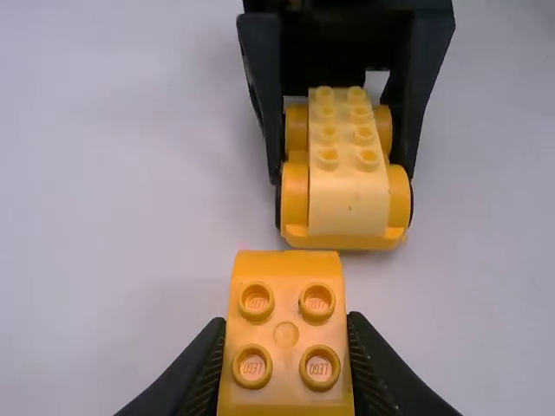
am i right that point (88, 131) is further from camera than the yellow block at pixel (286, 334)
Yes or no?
yes
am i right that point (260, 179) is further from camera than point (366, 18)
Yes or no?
yes
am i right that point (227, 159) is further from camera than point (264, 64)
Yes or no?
yes
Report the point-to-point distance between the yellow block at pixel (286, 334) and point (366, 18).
15.5 centimetres
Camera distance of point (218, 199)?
18.8 centimetres
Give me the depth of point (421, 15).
15.8 centimetres
